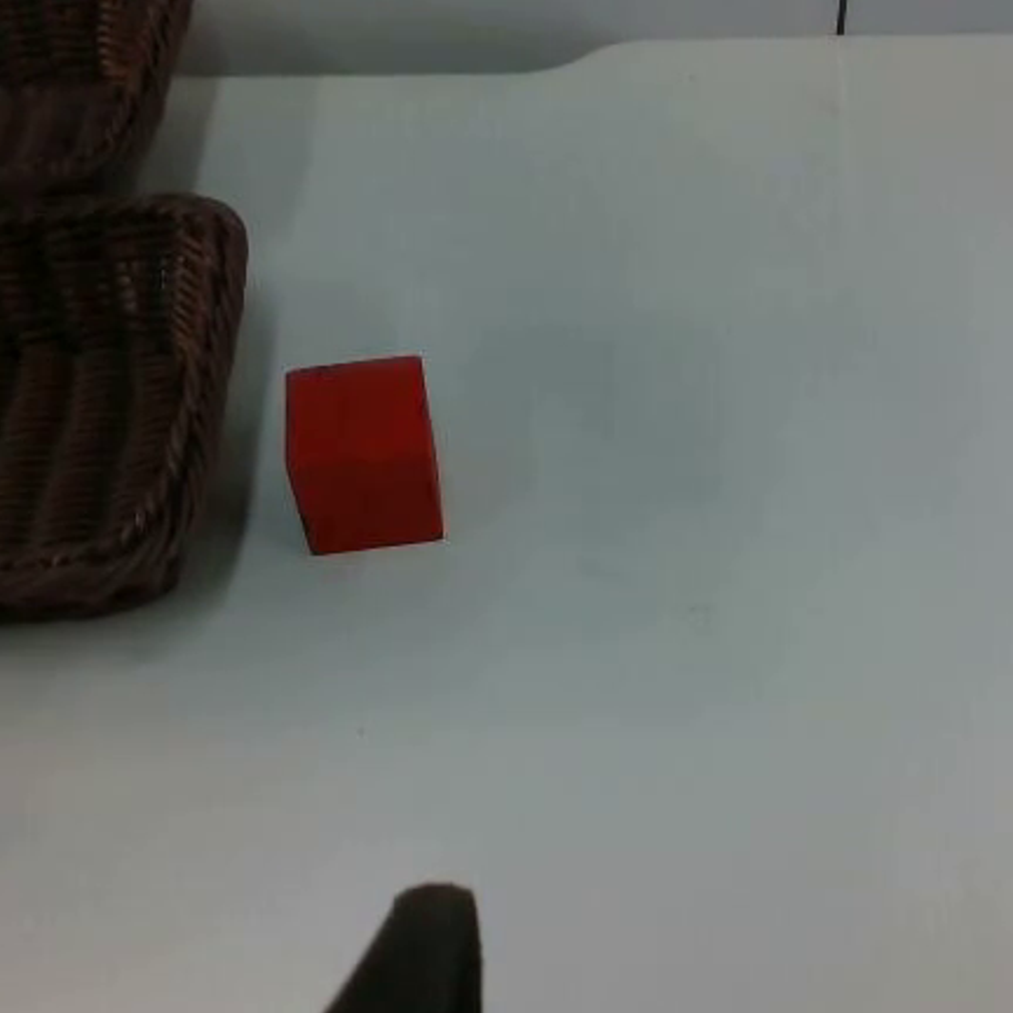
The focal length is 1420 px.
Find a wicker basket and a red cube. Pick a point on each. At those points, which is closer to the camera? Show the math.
Wicker basket: pixel (10, 381), depth ≈ 56.8 cm
Red cube: pixel (359, 439), depth ≈ 48.4 cm
Depths: 48.4 < 56.8
Closer to the camera: red cube
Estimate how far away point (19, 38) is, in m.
0.693
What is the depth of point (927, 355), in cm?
56.7
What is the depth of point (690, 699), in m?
0.469
